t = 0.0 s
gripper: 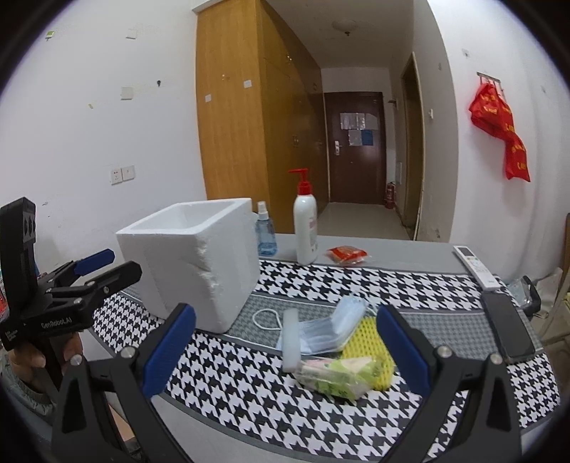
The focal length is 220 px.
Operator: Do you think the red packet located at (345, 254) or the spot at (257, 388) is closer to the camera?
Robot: The spot at (257, 388).
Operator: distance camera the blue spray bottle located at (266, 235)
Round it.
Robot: 0.51 m.
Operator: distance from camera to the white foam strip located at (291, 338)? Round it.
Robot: 0.27 m.
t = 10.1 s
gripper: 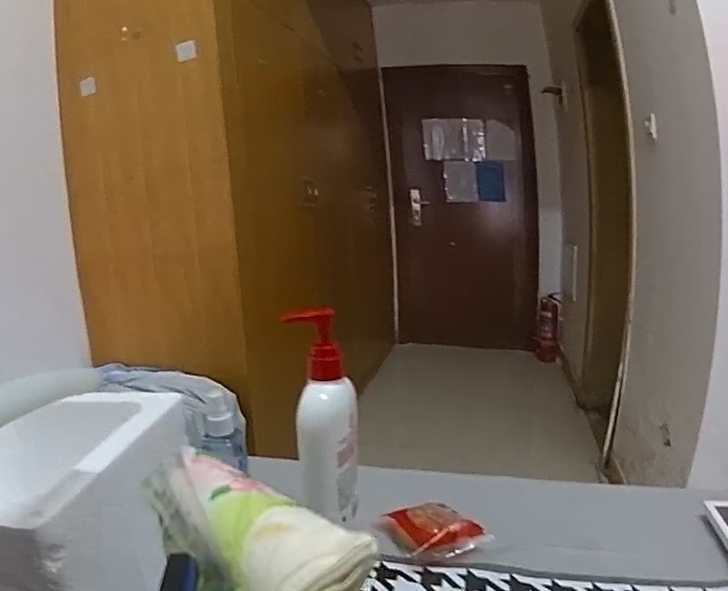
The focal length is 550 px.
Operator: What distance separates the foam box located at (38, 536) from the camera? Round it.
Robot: 0.18 m.
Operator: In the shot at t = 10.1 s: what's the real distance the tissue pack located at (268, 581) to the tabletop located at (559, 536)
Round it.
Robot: 0.43 m.
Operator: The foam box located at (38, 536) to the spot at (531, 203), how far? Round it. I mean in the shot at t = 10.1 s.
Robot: 3.83 m.
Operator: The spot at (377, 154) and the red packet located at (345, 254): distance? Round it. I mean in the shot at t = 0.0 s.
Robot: 3.55 m.
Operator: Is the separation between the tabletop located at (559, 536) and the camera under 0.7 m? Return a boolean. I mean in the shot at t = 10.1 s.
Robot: True
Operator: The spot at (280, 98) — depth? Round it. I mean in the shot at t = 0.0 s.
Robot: 1.56 m.
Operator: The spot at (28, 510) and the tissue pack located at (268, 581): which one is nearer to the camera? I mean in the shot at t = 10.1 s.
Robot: The tissue pack located at (268, 581).
